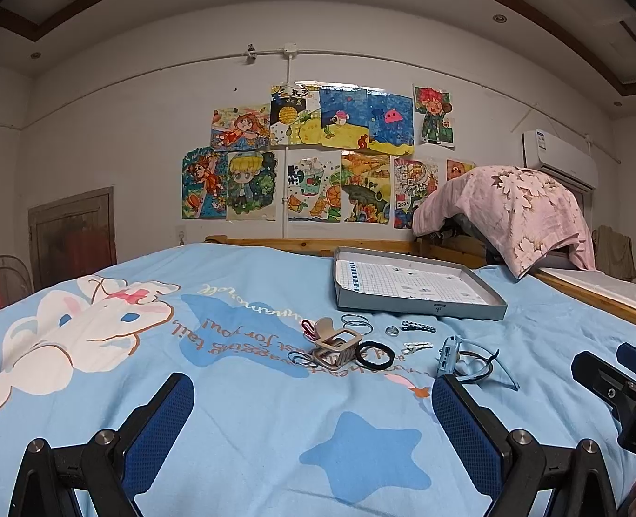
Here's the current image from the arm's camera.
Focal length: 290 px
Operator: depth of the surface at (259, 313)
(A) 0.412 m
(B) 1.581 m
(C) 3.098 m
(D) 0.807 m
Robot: (A)
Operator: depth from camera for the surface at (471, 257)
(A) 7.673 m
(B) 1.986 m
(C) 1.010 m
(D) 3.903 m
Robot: (C)
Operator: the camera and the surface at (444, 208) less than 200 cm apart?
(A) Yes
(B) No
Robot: (A)
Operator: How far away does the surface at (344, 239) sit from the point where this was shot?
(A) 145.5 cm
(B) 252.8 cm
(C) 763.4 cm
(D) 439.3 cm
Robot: (A)
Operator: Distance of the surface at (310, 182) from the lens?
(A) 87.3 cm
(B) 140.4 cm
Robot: (B)
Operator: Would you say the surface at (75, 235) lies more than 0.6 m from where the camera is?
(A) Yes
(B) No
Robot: (A)
